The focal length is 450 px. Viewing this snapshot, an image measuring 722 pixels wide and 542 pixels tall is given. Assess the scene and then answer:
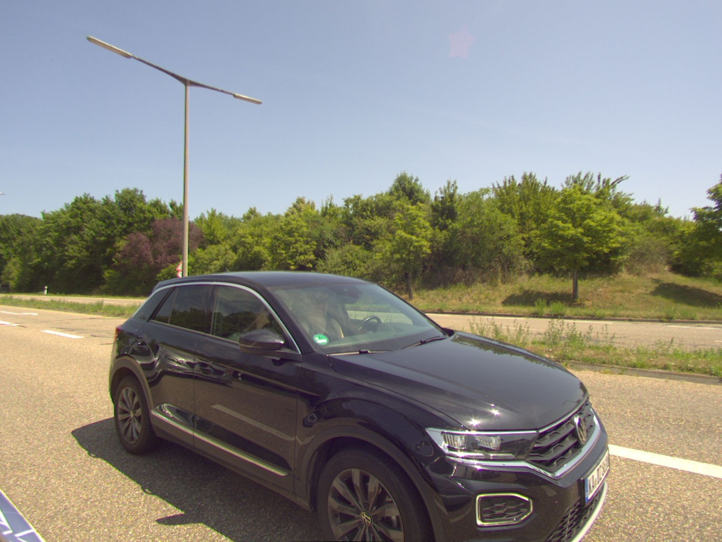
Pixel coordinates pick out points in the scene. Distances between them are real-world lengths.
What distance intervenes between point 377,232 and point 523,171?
1137cm

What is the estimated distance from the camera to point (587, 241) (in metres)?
23.6

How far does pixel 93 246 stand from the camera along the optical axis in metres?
53.4

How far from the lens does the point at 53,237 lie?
58.4m

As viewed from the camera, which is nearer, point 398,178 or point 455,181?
point 455,181

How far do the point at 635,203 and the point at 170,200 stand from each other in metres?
46.4

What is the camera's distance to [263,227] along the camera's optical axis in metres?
39.5

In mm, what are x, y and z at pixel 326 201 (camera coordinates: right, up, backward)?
(-3164, 6165, -40955)

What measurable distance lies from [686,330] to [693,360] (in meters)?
7.17

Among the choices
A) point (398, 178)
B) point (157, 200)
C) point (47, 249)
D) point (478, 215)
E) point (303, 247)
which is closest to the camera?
point (478, 215)

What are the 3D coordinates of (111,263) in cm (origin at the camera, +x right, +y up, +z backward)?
(-3273, 88, -5786)

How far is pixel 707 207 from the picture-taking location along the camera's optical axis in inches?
1043

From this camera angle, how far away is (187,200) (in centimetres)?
1655

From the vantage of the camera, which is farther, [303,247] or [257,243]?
[257,243]

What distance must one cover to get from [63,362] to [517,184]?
103 ft

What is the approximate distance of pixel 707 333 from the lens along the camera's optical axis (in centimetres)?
1211

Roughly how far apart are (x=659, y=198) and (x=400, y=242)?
27.6 metres

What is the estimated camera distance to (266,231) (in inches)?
1547

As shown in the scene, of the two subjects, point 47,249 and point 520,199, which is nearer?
point 520,199

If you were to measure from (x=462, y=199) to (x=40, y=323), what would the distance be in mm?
26030

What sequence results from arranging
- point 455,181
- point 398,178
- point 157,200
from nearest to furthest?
point 455,181
point 398,178
point 157,200

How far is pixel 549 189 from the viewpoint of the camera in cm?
3202

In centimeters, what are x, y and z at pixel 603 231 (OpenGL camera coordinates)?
(1284, 203, -2440)
